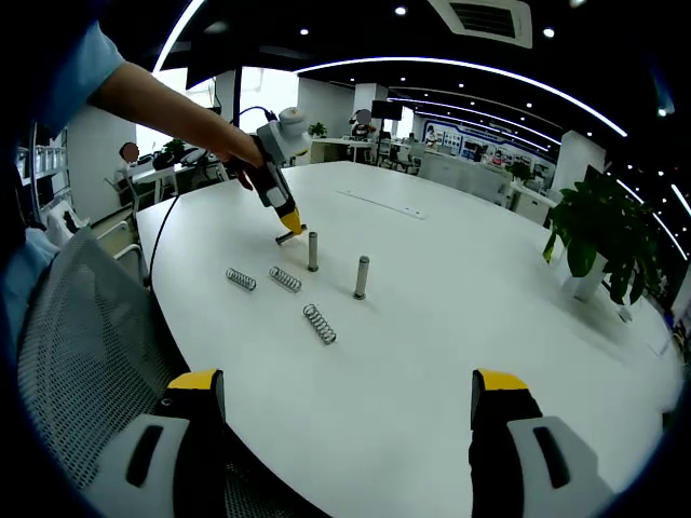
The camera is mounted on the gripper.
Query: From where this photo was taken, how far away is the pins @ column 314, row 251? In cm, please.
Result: 31.7 cm
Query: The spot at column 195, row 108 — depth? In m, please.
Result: 0.182 m
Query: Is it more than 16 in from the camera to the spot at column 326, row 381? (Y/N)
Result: N
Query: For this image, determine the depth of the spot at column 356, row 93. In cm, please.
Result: 449.8 cm
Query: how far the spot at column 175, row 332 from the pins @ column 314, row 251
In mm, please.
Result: 217 mm
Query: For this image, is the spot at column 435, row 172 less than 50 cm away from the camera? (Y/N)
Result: N
